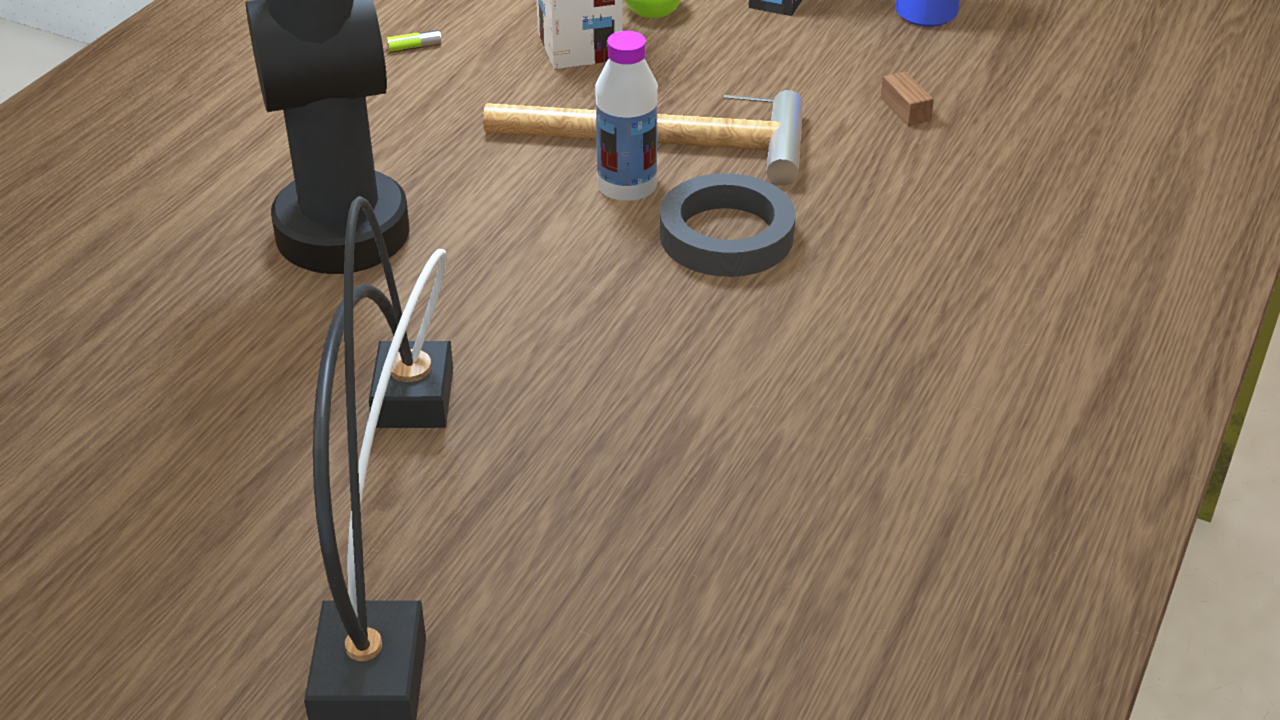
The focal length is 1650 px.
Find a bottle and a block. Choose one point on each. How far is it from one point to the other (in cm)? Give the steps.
Bottle: at (626, 121), depth ~ 133.2 cm
Block: at (907, 98), depth ~ 146.1 cm
Offset in the image plane ~ 25.1 cm
Depth offset = 146.1 - 133.2 = 12.9 cm
Straight-line distance = sqrt(offset in the image plane**2 + depth offset**2) = sqrt(25.1**2 + 12.9**2) = 28.2 cm
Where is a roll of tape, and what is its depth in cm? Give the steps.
Position in the image: (727, 251)
Edges: (660, 225), (794, 225)
Apparent span = 794 - 660 = 134 px
Actual span ~ 10.7 cm
Distance = focal length * actual span / apparent span = 1650 * 10.7 / 134 = 131.8 cm
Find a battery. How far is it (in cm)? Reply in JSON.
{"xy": [414, 41], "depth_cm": 156.1}
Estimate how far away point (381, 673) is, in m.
0.96
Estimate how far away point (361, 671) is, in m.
0.96
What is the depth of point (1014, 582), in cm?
106.3
